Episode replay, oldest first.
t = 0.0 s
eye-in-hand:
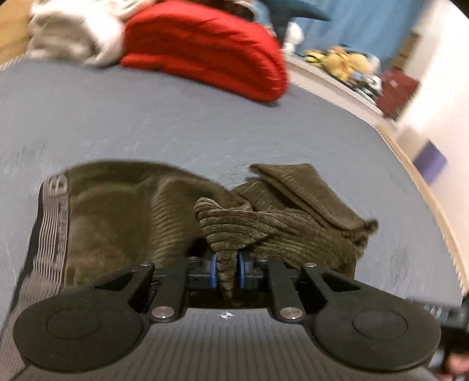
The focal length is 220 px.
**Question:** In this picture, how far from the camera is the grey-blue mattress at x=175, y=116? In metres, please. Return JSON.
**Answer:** {"result_m": 0.482}

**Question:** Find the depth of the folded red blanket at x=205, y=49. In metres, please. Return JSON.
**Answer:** {"result_m": 0.580}

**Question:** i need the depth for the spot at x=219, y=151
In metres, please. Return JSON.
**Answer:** {"result_m": 0.442}

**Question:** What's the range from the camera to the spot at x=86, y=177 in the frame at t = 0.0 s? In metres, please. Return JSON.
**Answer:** {"result_m": 0.239}

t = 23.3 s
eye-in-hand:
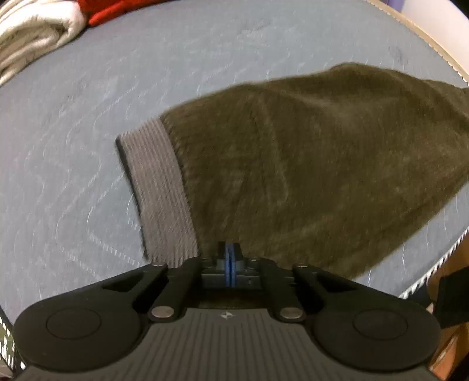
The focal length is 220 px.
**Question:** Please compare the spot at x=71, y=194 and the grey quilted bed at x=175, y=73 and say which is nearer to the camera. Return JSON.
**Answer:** {"result": "spot at x=71, y=194"}

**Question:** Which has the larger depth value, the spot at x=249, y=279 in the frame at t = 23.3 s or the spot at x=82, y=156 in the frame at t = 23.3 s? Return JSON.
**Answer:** {"result": "spot at x=82, y=156 in the frame at t = 23.3 s"}

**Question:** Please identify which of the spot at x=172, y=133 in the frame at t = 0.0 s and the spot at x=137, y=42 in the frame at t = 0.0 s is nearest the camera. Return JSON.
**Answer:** {"result": "spot at x=172, y=133 in the frame at t = 0.0 s"}

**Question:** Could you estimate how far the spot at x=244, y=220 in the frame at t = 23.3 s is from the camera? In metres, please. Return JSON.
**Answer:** {"result_m": 0.176}

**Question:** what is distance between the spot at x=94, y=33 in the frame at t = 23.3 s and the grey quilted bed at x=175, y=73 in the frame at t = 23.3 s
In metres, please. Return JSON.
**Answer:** {"result_m": 0.534}

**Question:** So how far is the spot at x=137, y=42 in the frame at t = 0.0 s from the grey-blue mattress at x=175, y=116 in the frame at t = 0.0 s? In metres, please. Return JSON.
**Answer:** {"result_m": 0.399}

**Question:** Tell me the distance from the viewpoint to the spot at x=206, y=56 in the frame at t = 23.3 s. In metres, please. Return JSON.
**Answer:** {"result_m": 0.329}

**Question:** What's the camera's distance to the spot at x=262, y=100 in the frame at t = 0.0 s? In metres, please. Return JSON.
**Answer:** {"result_m": 0.710}

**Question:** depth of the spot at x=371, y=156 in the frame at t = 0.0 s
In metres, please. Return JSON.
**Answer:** {"result_m": 0.774}

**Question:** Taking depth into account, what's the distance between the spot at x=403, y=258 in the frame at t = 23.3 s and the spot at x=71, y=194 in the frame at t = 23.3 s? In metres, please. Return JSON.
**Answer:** {"result_m": 0.400}

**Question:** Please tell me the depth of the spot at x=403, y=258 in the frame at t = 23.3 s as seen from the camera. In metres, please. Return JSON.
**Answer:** {"result_m": 0.174}

